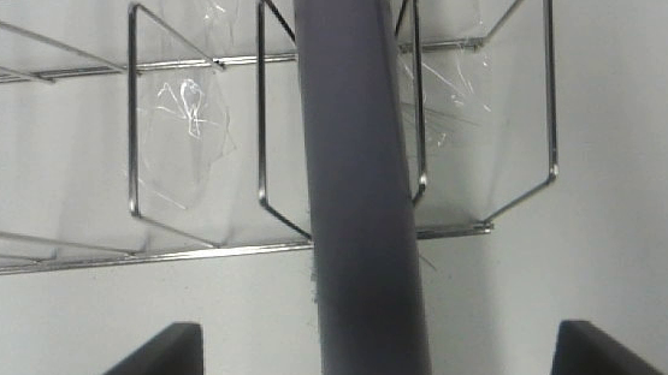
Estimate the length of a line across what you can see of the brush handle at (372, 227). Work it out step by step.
Real span ≈ 2.8 cm
Endpoints: (313, 233), (414, 223)
Span in the image = √((414 - 313)² + (233 - 223)²) = 101 px
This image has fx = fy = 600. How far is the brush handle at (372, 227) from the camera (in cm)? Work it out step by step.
Depth = focal length × real span / span in the image = 600 × 2.8 / 101 = 16.6 cm
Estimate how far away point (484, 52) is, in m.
0.262
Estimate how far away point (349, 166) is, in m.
0.162
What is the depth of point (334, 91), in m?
0.165
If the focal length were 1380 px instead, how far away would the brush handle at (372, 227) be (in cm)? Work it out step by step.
Depth = focal length × real span / span in the image = 1380 × 2.8 / 101 = 38.3 cm
